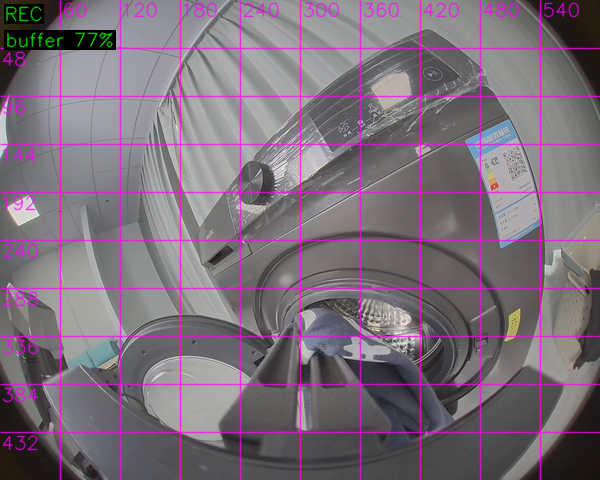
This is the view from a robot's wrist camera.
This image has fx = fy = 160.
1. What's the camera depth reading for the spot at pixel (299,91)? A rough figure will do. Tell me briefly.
0.59m or so.
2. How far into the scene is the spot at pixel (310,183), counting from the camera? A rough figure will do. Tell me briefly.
0.17m from the camera.
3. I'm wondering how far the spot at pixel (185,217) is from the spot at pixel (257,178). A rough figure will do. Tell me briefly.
About 1.38m apart.
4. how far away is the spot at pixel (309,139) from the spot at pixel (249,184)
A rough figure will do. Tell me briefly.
0.10m or so.
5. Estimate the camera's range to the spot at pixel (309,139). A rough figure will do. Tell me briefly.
Roughly 0.16m.
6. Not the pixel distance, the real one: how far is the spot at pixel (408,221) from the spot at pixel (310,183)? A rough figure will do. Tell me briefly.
roughly 0.11m
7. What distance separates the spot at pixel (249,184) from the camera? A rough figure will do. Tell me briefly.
Roughly 0.21m.
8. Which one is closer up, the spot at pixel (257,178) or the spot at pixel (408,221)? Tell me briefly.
the spot at pixel (408,221)
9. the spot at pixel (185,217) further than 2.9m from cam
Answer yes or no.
No
